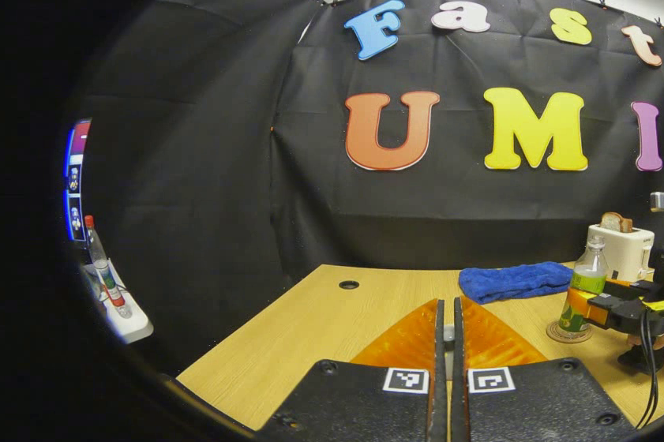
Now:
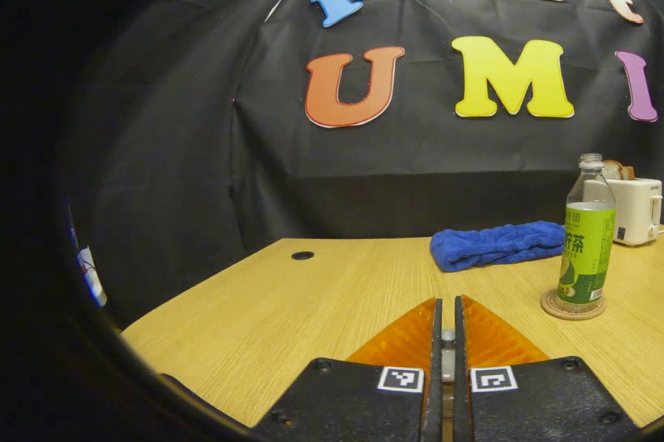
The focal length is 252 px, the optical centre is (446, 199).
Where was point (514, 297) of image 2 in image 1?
[525, 323]
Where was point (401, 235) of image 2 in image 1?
[432, 268]
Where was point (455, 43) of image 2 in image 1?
[486, 94]
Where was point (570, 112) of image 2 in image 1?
[584, 165]
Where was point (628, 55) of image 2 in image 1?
[642, 106]
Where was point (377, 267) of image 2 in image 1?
[418, 299]
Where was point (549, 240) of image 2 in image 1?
[556, 280]
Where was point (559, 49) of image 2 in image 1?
[580, 101]
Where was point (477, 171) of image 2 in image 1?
[500, 217]
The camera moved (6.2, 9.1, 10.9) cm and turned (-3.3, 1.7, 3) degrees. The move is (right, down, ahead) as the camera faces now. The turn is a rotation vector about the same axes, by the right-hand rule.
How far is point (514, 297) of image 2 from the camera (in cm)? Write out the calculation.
Match in image 1: (525, 323)
Lens distortion: too large to triangulate
Depth ≈ 31.1 cm
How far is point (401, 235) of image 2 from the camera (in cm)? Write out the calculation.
Match in image 1: (432, 268)
Lens distortion: too large to triangulate
Depth ≈ 63.9 cm
